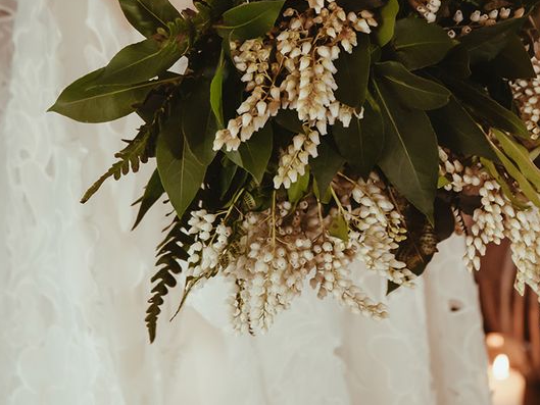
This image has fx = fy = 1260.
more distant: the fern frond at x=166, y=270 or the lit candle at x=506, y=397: the lit candle
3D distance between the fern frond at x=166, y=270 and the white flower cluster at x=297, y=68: 17.0 centimeters
